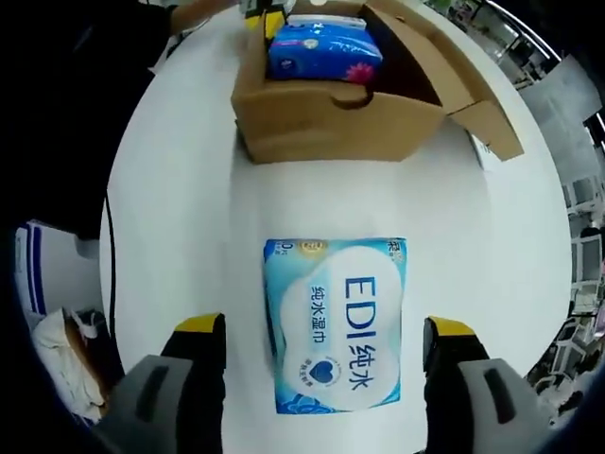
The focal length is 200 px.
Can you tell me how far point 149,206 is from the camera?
0.593 ft

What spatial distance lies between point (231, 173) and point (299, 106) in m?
0.110

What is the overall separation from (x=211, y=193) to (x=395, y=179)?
0.197 metres

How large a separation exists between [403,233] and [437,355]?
0.461ft

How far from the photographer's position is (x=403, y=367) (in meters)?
0.165

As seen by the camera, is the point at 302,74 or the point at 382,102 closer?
the point at 382,102

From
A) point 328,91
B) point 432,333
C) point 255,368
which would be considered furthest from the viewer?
point 255,368

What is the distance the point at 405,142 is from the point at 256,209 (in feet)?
0.509

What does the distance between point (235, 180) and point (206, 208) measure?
4.2 cm

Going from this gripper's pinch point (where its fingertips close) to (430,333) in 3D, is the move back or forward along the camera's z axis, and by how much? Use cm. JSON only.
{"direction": "back", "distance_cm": 4.5}

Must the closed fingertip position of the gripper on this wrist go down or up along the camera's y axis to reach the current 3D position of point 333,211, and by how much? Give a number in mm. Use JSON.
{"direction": "up", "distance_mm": 74}

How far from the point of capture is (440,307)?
178 millimetres

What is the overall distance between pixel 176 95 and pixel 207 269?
282 mm

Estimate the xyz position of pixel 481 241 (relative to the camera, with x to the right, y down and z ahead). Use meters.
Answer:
(0.226, 0.014, 0.194)

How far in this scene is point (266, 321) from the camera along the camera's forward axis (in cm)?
17.0

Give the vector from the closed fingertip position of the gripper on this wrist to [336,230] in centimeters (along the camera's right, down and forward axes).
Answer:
(1.2, -5.6, 5.8)

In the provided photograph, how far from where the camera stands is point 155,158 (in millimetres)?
190

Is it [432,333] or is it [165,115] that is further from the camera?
[165,115]

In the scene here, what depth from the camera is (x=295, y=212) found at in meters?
0.186

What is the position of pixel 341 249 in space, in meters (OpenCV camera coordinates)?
(0.018, 0.011, 0.118)

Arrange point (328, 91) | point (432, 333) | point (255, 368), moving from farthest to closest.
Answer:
1. point (255, 368)
2. point (328, 91)
3. point (432, 333)

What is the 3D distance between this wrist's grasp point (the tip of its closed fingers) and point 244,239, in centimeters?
10.3

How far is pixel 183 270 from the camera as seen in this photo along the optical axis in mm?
173

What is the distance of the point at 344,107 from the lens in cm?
11.8

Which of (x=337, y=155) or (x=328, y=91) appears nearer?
(x=328, y=91)

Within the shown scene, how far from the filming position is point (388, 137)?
6.01 inches

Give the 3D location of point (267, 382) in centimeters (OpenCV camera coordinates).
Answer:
(-4.6, 15.7, 15.9)
